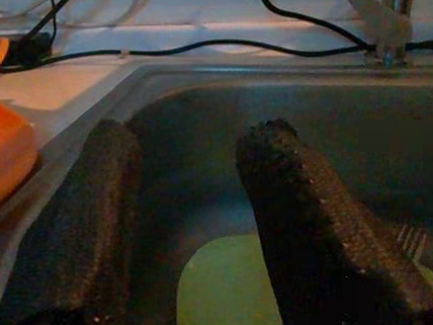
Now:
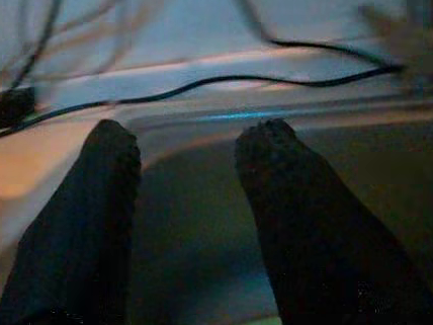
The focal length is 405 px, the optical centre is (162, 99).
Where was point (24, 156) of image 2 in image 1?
[49, 85]
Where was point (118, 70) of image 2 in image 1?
[131, 24]
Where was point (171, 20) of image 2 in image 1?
out of view
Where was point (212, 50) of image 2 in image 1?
[217, 15]
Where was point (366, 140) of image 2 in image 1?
[339, 97]
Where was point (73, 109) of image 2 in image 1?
[88, 54]
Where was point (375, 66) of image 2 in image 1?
[353, 44]
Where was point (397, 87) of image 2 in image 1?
[367, 60]
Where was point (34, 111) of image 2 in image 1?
[50, 53]
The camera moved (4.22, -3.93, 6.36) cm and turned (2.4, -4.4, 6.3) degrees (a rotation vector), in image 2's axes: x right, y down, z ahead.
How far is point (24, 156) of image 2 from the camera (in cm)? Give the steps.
In image 1: (49, 85)
Lens distortion: small
With the camera's turn undone = (49, 85) rotated by (-2.4, 4.4, -6.3) degrees = (82, 113)
Disparity in x = 82 − 24 = 58 px
Pixels from centre = 82 − 162 = -80 px
Depth = (focal length × move right − pixels from centre × move ahead) / disparity = (405 × 4.22 − (-80) × 6.36) / 58 = (1709.1 − (-508.8)) / 58 = 2217.9 / 58 = 38.2 cm
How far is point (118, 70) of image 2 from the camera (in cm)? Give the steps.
In image 1: (131, 24)
Lens distortion: small
With the camera's turn undone = (131, 24) rotated by (-2.4, 4.4, -6.3) degrees = (155, 44)
Disparity in x = 155 − 118 = 37 px
Pixels from centre = 155 − 162 = -7 px
Depth = (focal length × move right − pixels from centre × move ahead) / disparity = (405 × 4.22 − (-7) × 6.36) / 37 = (1709.1 − (-44.52)) / 37 = 1753.62 / 37 = 47.4 cm
